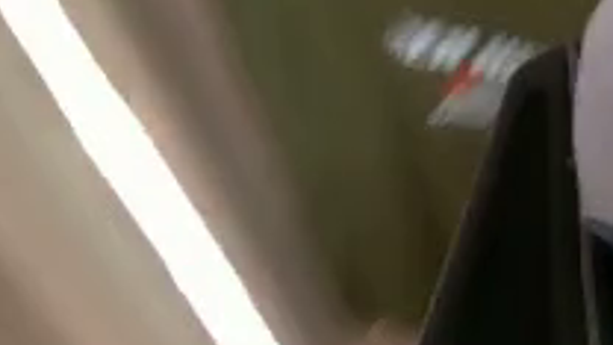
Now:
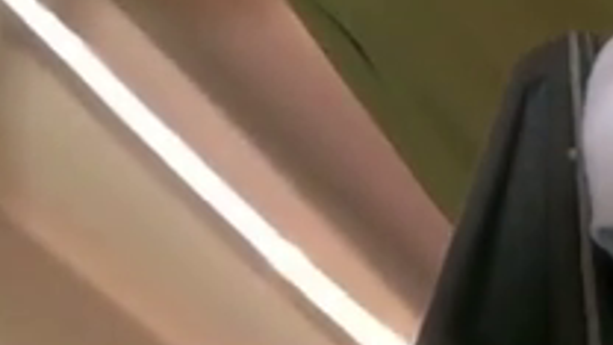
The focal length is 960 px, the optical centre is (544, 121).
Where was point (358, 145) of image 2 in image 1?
[191, 11]
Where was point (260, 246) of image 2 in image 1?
[59, 84]
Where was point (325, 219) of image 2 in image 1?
[136, 76]
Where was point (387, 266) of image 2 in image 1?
[183, 136]
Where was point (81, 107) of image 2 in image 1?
out of view
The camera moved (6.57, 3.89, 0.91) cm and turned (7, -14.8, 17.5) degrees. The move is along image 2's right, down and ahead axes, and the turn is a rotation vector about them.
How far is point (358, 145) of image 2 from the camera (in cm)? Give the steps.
Same point in image 1: (191, 11)
Lens distortion: small
Without the rotation = (191, 11) rotated by (-7, 14.8, -17.5) degrees = (452, 199)
Parallax in x = 452 - 358 = 94 px
Pixels from centre = 452 - 544 = -92 px
Depth = (focal length · move right - pixels from centre · move ahead) / parallax = (960 · 6.57 - (-92) · 0.91) / 94 = (6307.2 - (-83.72)) / 94 = 6390.92 / 94 = 68.0 cm
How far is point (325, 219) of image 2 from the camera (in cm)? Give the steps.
Same point in image 1: (136, 76)
Lens distortion: small
Without the rotation = (136, 76) rotated by (-7, 14.8, -17.5) degrees = (422, 272)
Parallax in x = 422 - 325 = 97 px
Pixels from centre = 422 - 544 = -122 px
Depth = (focal length · move right - pixels from centre · move ahead) / parallax = (960 · 6.57 - (-122) · 0.91) / 97 = (6307.2 - (-111.02)) / 97 = 6418.22 / 97 = 66.2 cm
